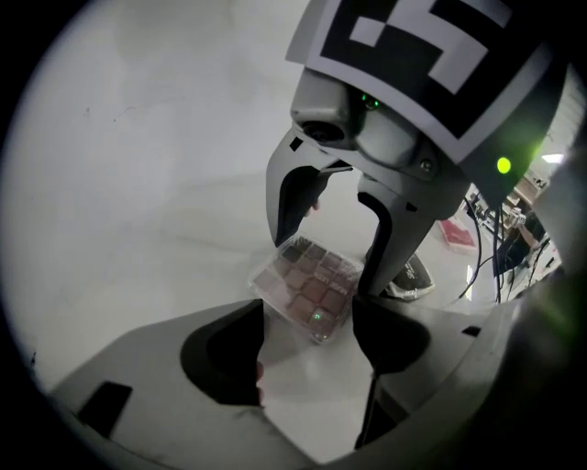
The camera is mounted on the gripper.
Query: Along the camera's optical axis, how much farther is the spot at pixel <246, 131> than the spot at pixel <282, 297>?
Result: 13.2 centimeters.
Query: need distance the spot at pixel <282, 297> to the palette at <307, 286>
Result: 2.3 centimeters.
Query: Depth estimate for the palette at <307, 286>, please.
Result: 11.1 centimeters.
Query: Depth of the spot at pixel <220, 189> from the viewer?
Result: 24.9 centimeters.
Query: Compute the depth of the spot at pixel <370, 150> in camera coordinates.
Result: 6.6 centimeters.
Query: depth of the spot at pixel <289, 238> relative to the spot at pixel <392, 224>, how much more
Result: 7.2 centimeters.
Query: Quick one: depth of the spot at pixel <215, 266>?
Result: 12.8 centimeters.
